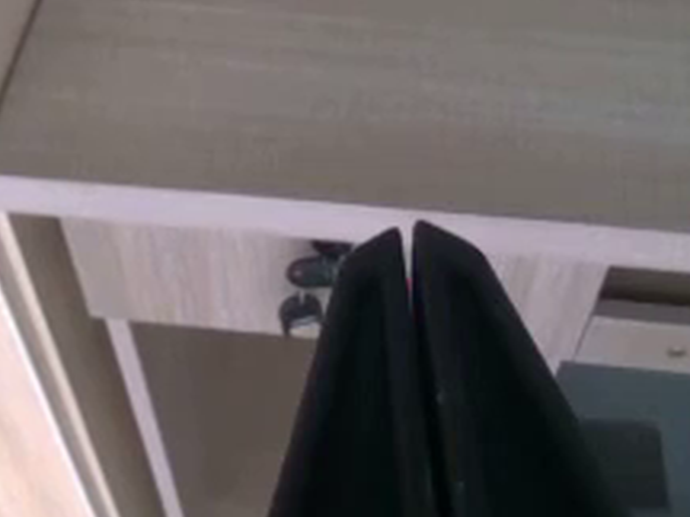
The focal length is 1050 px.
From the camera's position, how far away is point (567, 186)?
504 millimetres

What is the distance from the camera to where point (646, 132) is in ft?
1.732

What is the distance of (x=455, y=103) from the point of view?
533mm

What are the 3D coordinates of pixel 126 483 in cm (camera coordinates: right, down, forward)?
(-18.5, 19.0, 87.0)

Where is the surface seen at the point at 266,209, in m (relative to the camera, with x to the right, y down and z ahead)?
(-0.038, -0.023, 0.499)

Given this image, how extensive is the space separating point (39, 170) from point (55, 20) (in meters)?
0.104

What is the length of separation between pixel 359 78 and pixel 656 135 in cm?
15.0

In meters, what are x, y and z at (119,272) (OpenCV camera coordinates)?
(-0.126, 0.009, 0.579)

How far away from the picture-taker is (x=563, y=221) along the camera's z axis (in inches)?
19.34

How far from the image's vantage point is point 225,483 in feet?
3.411

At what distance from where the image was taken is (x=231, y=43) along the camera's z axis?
0.554 meters

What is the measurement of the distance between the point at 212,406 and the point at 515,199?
613 millimetres

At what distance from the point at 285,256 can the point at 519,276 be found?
0.121m

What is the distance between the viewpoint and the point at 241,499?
3.396 ft

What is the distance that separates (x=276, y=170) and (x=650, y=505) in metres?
0.859

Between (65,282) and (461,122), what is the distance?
27.0cm

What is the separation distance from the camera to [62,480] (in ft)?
2.579

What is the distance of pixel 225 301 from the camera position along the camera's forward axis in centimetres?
59.0
